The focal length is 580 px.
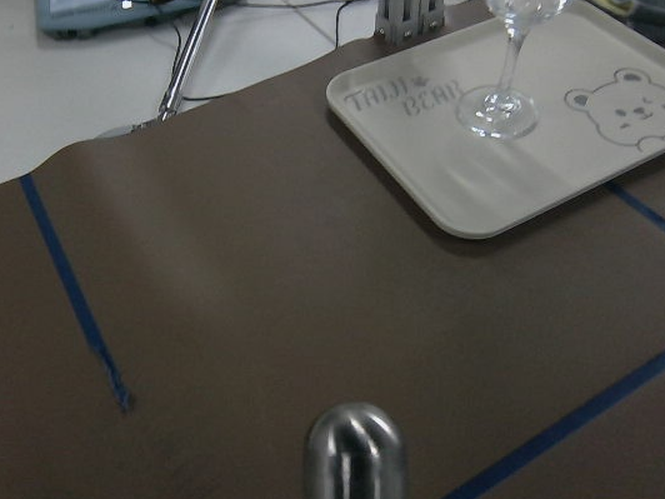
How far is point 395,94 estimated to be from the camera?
1.771 ft

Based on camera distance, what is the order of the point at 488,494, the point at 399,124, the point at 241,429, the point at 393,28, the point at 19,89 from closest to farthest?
the point at 488,494, the point at 241,429, the point at 399,124, the point at 393,28, the point at 19,89

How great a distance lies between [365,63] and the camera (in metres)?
0.569

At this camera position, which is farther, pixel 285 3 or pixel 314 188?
pixel 285 3

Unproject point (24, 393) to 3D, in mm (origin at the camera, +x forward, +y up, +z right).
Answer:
(369, -93, -199)

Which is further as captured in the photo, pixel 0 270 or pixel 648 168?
pixel 648 168

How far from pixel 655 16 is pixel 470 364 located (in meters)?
0.423

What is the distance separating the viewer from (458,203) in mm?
458

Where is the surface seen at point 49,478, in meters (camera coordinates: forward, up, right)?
(0.337, -0.135, -0.167)

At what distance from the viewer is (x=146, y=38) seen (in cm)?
78.6

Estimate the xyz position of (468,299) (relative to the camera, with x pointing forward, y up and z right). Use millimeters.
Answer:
(409, -35, 94)

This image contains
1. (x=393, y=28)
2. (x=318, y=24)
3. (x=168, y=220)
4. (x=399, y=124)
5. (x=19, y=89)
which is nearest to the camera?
(x=168, y=220)

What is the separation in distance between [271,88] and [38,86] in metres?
0.369

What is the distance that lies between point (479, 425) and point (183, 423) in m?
0.181

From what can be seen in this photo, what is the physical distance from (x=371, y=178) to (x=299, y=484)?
24.8cm

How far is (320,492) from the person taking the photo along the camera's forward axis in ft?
0.412

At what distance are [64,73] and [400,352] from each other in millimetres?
613

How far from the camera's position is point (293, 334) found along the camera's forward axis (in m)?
0.393

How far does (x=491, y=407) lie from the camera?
0.362 metres

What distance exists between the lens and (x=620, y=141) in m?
0.495

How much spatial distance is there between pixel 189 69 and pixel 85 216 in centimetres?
33.0

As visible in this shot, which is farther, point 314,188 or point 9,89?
point 9,89

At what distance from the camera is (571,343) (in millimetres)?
388
